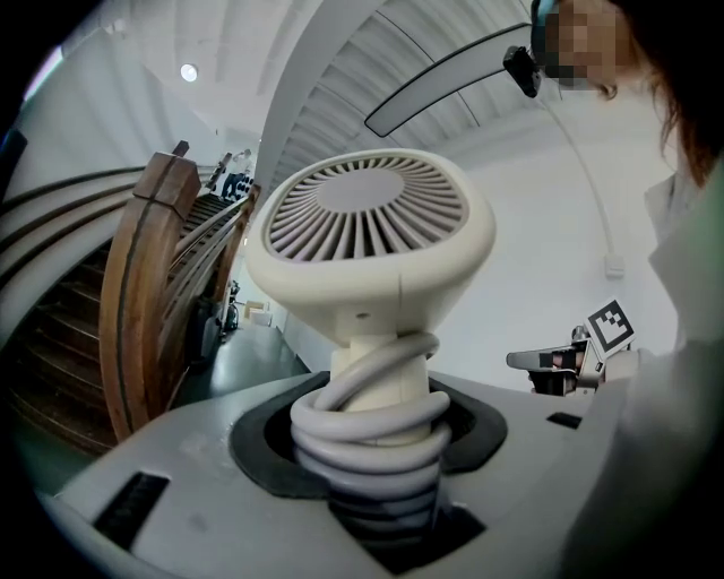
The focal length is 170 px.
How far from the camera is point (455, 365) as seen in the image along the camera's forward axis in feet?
2.475

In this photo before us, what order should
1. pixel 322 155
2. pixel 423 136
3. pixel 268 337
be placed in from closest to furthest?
pixel 423 136 → pixel 322 155 → pixel 268 337

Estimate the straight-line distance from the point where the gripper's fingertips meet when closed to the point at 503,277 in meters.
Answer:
0.878

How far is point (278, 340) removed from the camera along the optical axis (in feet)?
10.139

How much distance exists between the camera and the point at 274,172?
1.906 meters

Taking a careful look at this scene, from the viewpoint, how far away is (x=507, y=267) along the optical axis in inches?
26.78

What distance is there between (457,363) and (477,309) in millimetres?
288

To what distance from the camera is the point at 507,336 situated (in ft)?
2.004

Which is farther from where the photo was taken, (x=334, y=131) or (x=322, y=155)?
(x=322, y=155)

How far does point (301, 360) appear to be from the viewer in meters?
2.184

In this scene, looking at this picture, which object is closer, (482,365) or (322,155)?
(482,365)

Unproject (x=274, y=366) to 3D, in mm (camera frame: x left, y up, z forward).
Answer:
(1212, -1057, 2005)

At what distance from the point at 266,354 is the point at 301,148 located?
2.833 meters

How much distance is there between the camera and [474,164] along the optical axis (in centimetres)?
91.4

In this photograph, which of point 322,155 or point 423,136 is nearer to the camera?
point 423,136

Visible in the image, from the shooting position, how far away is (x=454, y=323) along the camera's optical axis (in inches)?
32.56

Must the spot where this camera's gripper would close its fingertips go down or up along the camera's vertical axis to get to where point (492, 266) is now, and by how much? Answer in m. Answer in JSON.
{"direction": "up", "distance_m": 0.163}

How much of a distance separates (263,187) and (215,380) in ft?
8.322

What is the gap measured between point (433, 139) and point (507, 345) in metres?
1.680

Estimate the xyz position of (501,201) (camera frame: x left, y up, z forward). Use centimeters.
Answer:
(-76.6, 48.5, 74.7)

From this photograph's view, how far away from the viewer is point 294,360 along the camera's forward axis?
2369 mm

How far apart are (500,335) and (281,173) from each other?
113.77 inches

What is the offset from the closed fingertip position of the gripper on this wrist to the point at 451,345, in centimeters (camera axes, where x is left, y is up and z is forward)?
(-43.9, -24.3, 69.1)

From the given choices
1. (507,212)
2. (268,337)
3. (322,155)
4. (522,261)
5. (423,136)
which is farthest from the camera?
(268,337)

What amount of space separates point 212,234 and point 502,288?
1.868 m

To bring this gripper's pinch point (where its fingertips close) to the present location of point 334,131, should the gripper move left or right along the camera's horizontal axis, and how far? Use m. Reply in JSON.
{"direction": "left", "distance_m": 0.307}

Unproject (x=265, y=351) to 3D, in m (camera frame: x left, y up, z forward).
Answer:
(1.599, -1.014, 2.418)
